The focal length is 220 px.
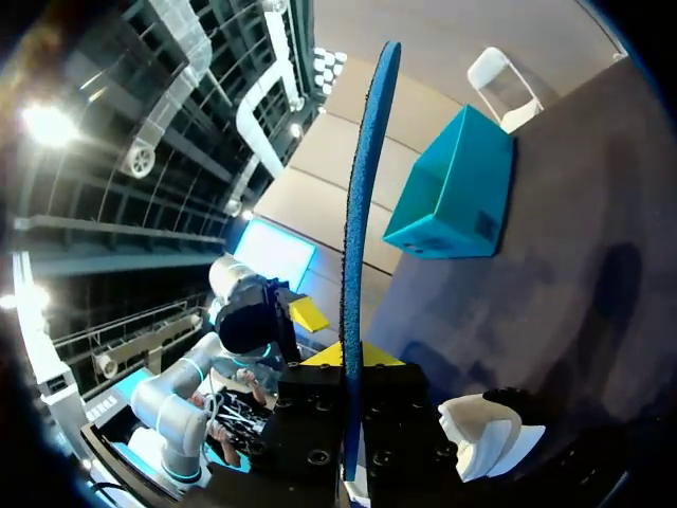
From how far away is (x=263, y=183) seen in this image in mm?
5610

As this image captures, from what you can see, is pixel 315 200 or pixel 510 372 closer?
pixel 510 372

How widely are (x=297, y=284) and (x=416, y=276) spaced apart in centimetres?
133.6

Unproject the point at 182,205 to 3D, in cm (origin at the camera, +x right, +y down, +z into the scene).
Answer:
(-386.6, -123.2, 383.0)

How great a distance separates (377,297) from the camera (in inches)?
79.03

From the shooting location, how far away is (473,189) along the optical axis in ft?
1.102

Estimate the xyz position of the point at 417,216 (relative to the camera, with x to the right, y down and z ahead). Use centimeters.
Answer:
(20.9, -14.4, 70.2)

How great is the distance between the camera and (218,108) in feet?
10.515

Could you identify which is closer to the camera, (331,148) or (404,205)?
(404,205)

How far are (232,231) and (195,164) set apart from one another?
229.0 centimetres

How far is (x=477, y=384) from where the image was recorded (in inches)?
9.71

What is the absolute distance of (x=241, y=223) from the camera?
5.557m

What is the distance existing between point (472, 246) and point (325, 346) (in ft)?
6.857

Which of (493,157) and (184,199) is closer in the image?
(493,157)

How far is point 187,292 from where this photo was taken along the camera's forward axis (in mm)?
4638

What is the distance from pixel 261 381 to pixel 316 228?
187.2 centimetres

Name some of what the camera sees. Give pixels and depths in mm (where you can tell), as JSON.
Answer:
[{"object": "shoe", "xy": [487, 434]}, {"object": "insole", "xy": [360, 233], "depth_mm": 77}]

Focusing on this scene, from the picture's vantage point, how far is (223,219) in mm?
5423
